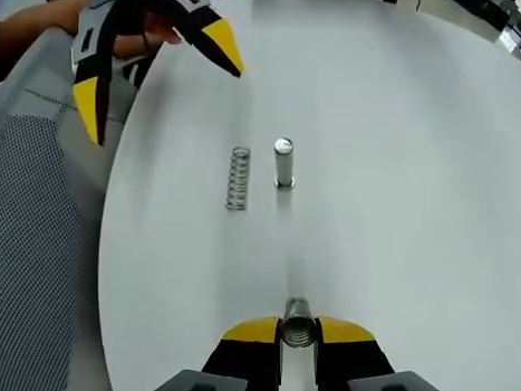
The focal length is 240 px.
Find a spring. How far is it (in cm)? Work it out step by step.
Location: (238, 183)
Opposite edges: (235, 211), (241, 147)
Size in the image = √((241 − 235)² + (211 − 147)²) = 64 px
True size ≈ 5.4 cm
Depth = focal length × true size / size in the image = 240 × 5.4 / 64 = 20.2 cm
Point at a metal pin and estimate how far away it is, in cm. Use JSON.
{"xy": [285, 181], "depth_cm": 18.1}
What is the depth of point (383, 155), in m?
0.201
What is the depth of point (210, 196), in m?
0.189
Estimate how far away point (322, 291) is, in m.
0.168
